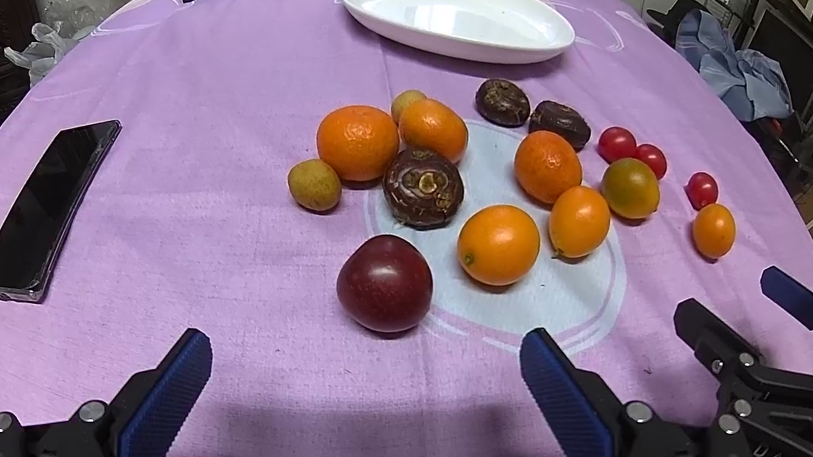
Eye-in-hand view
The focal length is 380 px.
### To shrink the gap between the black phone at (66, 161) and the dark red round fruit at (385, 285), which way in the picture should the black phone at (66, 161) be slid, right or left?
right

### If objects were handed over in order from the top of the image to the bottom, which of the black phone at (66, 161) or the small orange fruit at (499, 238) would be handed over first?
the black phone

### After exchanging the two side halves of this picture, would the left half contain the black phone at (66, 161)?
no

